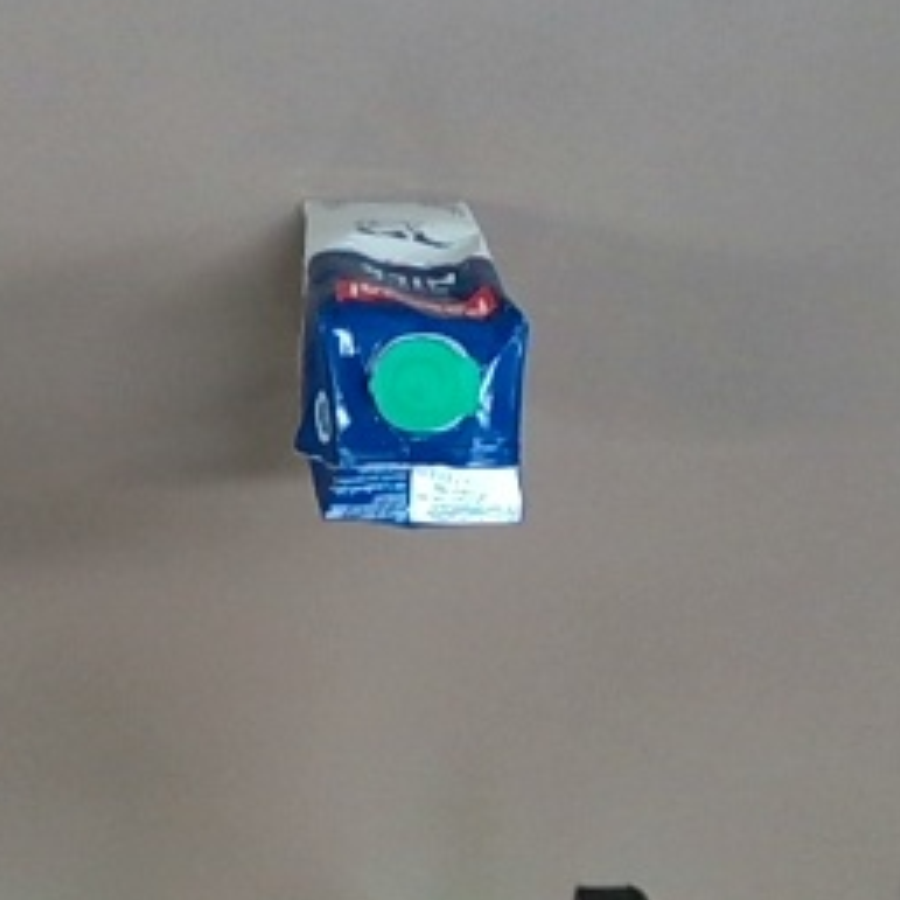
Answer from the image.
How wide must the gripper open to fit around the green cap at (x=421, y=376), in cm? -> 3.6 centimetres or so.
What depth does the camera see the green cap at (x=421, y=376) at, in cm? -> Its depth is about 43.8 centimetres.
